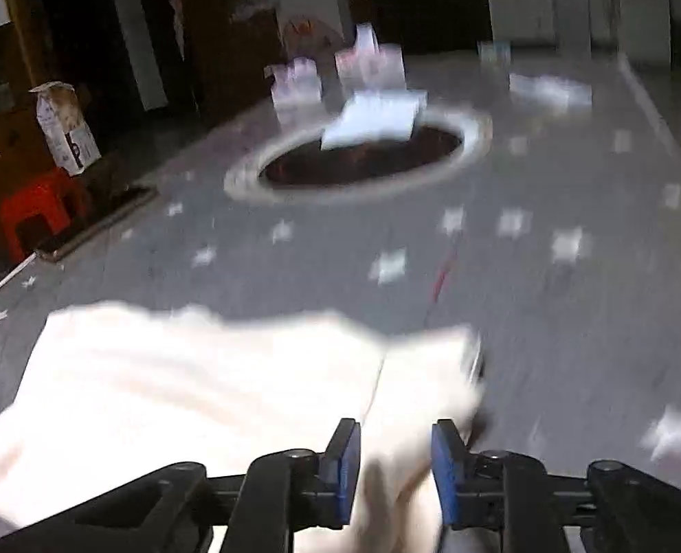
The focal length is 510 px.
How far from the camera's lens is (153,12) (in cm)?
422.8

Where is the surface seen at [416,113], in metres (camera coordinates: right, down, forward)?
(0.097, -0.219, 0.652)

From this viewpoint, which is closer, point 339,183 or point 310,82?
point 339,183

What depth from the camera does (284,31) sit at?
408.5 centimetres

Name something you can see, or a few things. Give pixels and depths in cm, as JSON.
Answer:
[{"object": "red stool", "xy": [40, 210], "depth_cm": 182.6}]

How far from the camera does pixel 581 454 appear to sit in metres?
0.188

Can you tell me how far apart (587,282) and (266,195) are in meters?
0.332

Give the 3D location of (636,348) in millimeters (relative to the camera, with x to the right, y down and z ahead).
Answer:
(151, 36, 229)

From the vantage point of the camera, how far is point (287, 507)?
0.076m

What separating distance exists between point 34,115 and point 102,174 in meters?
0.472

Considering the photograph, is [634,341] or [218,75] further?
[218,75]

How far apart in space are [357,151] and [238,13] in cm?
376.5

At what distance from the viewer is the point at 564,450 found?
0.632ft

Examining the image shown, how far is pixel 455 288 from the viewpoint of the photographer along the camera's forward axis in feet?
1.012

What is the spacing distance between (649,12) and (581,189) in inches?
171.05

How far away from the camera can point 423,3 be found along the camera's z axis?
436.2 cm

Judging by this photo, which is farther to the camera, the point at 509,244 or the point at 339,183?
the point at 339,183

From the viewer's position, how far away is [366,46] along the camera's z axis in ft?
2.913
